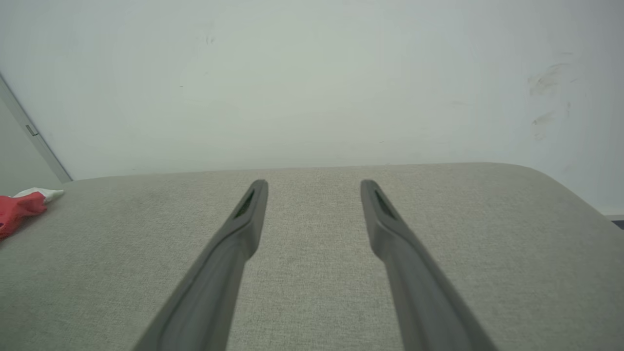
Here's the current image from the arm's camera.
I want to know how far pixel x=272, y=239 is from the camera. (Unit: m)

Around 0.301 metres

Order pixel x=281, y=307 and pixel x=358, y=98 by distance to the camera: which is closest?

Pixel x=281, y=307

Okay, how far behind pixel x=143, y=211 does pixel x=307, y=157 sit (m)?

Around 0.258 metres

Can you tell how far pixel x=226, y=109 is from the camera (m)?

Around 0.602 metres

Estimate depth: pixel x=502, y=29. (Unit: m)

Around 0.461 metres

